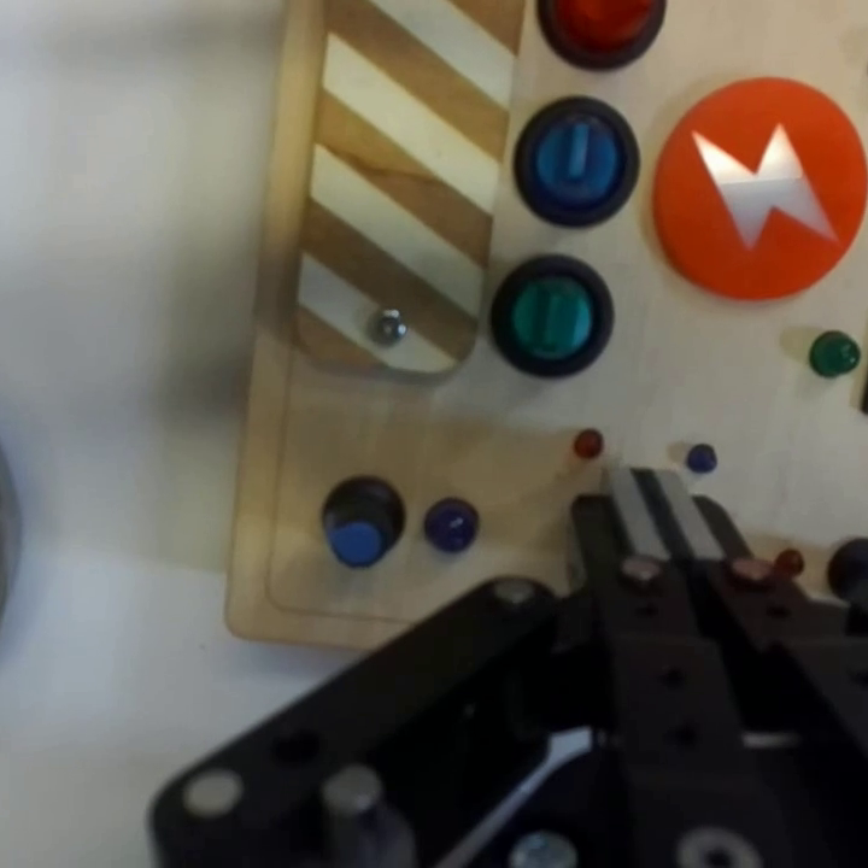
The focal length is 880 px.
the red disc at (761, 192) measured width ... 3.9 centimetres
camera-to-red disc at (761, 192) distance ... 16.0 centimetres
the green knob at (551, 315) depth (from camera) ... 16.0 centimetres
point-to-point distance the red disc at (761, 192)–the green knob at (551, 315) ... 4.4 centimetres
